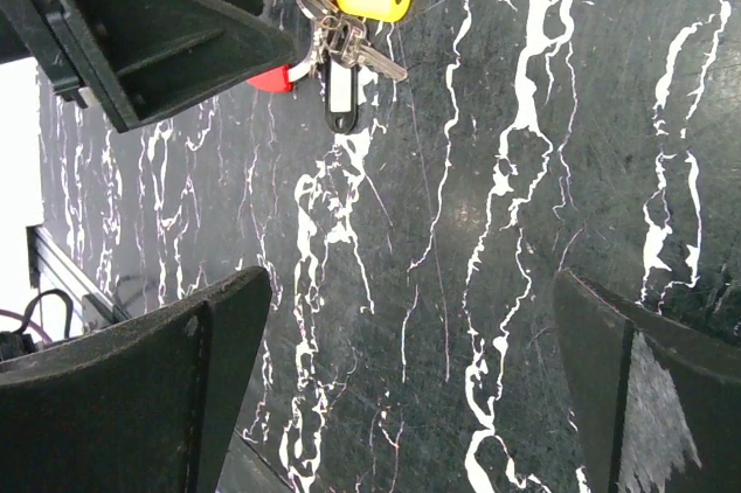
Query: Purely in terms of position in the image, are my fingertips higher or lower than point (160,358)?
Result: higher
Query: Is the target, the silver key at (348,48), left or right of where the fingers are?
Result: left
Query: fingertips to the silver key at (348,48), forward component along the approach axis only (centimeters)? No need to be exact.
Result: 15
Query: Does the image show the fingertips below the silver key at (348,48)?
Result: yes
